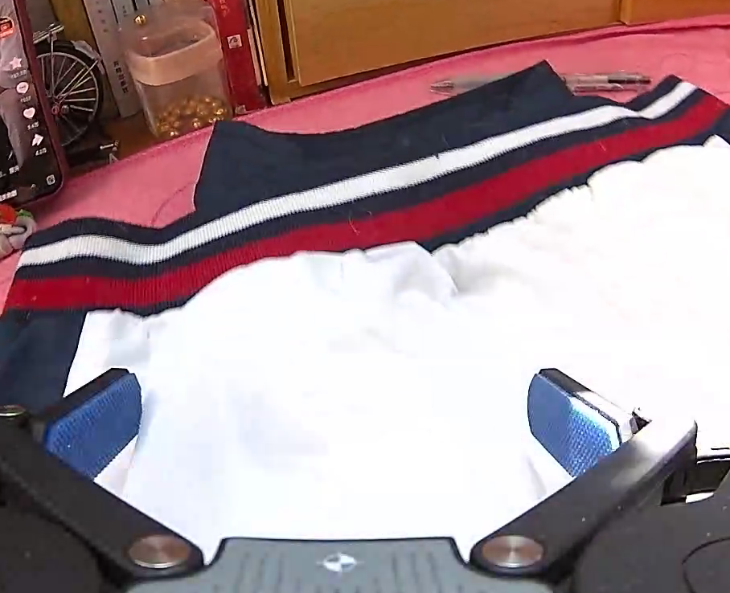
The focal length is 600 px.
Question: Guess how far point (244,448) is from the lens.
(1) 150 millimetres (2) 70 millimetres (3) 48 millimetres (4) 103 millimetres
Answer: (1) 150 millimetres

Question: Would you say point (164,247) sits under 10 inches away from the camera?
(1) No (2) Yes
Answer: (2) Yes

